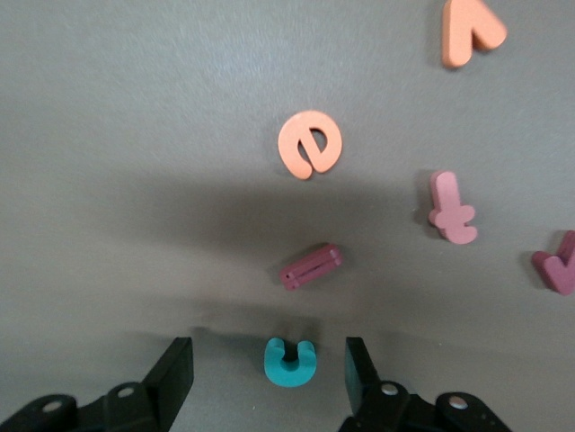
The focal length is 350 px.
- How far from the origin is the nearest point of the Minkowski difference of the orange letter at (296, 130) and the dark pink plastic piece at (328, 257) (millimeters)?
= 31
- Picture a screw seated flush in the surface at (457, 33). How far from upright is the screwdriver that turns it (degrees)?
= 2
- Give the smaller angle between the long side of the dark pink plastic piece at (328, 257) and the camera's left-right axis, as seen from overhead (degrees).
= 30
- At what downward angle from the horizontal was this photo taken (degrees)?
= 77
